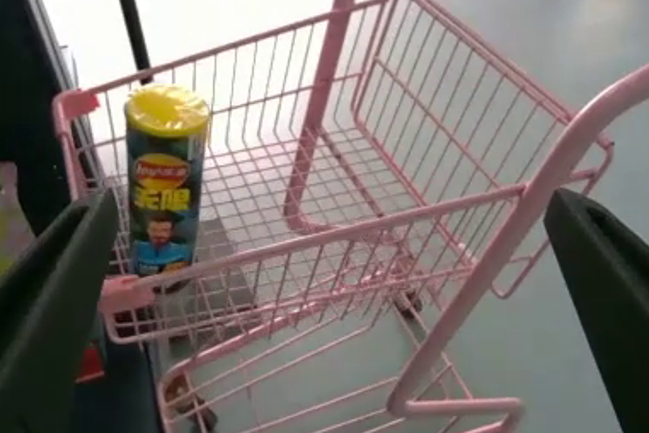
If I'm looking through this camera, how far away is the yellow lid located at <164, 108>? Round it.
Roughly 18 in
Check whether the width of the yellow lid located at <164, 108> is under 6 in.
Yes
